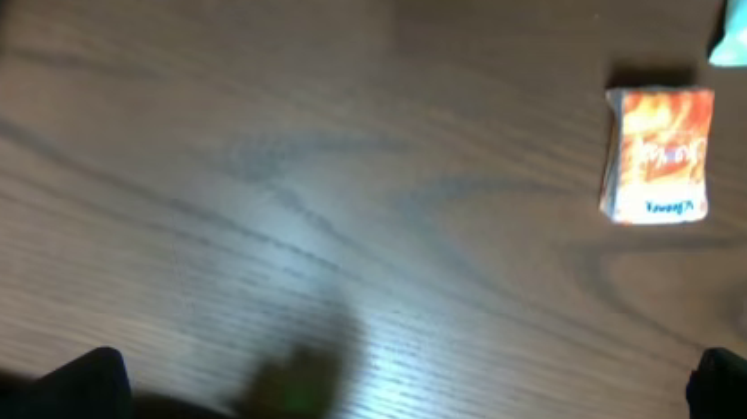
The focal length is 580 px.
> whats the distance to the small orange sachet from the gripper fingers
[A] 25.5 centimeters [B] 51.4 centimeters
[A]
